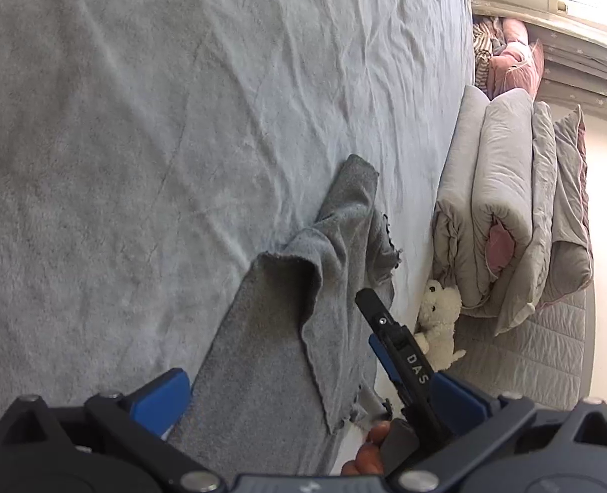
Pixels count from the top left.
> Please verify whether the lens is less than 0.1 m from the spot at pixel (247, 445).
nope
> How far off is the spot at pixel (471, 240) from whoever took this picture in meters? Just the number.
0.873
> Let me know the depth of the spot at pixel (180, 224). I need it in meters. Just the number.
0.165
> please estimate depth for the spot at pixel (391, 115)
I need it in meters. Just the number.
0.429
